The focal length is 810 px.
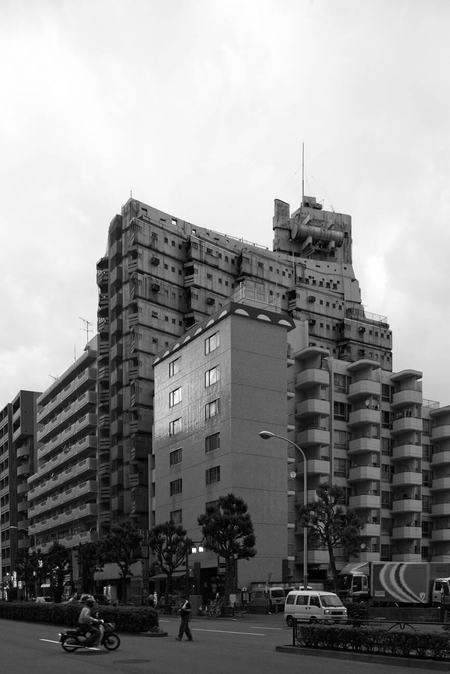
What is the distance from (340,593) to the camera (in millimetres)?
67750

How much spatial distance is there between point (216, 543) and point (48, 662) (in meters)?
48.4

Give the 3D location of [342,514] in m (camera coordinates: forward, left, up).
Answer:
(62.25, -9.02, -13.58)

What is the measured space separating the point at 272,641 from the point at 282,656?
21.0ft

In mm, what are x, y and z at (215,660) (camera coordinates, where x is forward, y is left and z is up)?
(24281, 272, -9659)

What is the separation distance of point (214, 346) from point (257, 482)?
1402 centimetres

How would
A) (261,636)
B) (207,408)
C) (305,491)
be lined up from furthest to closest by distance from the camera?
(207,408)
(305,491)
(261,636)

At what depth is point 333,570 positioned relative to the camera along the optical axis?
59.9 metres

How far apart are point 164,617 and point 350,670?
127 ft

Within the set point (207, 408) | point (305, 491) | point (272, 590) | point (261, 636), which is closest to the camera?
point (261, 636)

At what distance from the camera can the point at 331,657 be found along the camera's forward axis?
81.5ft

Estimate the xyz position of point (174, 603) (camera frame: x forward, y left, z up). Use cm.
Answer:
(6981, 435, -2286)

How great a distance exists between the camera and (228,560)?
60.1 m

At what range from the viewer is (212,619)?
56062 millimetres

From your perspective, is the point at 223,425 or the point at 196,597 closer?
the point at 196,597

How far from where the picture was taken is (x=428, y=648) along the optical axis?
73.0 feet

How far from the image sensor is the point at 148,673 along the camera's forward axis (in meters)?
20.8

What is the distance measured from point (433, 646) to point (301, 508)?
38.0 metres

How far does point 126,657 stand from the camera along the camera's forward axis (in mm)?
24969

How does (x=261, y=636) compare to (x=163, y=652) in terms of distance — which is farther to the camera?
(x=261, y=636)

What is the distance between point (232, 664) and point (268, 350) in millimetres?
56485

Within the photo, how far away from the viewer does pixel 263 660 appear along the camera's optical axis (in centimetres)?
2395

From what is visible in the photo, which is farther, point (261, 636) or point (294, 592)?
point (294, 592)
